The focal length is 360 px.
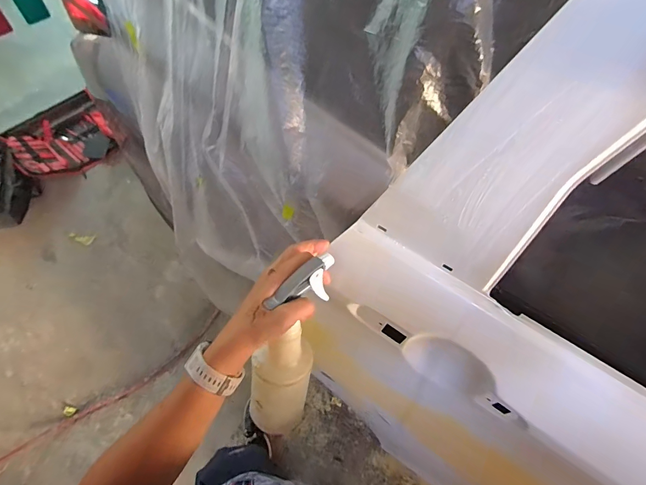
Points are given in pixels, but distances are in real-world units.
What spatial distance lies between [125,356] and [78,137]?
4.190 ft

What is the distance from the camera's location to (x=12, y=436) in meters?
1.43

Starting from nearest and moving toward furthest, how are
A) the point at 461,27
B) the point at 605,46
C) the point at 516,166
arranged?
the point at 605,46 → the point at 516,166 → the point at 461,27

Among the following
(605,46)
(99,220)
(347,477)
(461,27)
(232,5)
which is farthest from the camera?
(99,220)

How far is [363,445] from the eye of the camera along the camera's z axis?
1421mm

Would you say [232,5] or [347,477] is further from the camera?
[347,477]

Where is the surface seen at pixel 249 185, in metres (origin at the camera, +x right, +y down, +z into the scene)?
(-0.138, -0.107, 0.683)

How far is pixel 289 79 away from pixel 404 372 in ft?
1.56

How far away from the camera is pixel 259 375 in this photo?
1.578ft

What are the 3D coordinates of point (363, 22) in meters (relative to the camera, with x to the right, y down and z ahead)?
(0.052, -0.282, 0.464)

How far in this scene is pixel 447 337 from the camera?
461 mm

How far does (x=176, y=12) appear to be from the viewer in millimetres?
601

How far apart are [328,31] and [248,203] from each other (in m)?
0.33

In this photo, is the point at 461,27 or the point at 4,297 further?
the point at 4,297

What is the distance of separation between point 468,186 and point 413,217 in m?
0.08

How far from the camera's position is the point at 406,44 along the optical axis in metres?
0.41

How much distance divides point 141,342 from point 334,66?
1.54m

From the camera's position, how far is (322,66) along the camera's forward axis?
1.703ft

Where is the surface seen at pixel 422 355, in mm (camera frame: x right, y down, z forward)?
(144, 163, 521)

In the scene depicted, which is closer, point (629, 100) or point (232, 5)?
point (629, 100)

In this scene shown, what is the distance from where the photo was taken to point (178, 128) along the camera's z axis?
28.29 inches

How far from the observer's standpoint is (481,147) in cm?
34.7

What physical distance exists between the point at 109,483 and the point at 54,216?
1876 millimetres
